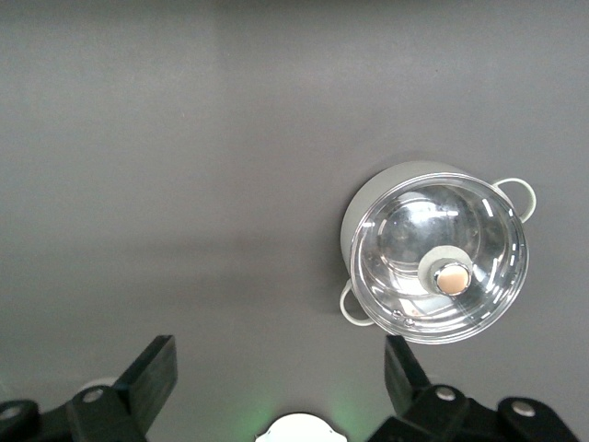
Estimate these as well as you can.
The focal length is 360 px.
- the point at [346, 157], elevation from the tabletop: 0.0cm
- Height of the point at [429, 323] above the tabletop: 13.9cm
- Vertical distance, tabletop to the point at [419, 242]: 4.2cm
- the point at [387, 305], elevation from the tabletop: 12.9cm
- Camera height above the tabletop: 59.7cm
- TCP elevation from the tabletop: 45.5cm
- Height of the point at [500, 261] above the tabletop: 10.4cm
